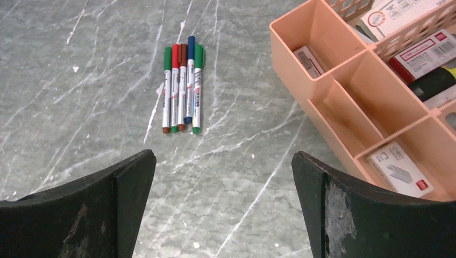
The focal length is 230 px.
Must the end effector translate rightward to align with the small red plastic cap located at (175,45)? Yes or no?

No.

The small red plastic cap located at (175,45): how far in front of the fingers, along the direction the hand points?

~9.9in.

